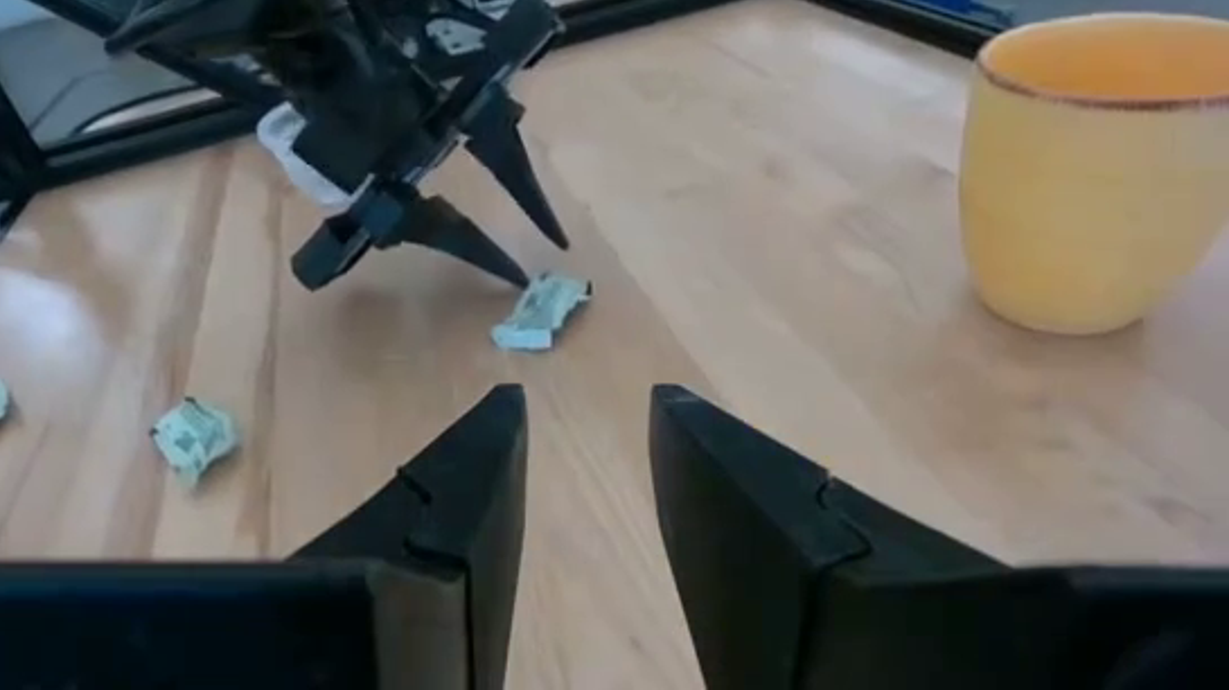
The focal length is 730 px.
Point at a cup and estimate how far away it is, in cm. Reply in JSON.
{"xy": [1099, 116], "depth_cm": 22.7}
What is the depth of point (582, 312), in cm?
35.7
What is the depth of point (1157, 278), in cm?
25.7
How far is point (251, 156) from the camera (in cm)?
61.4
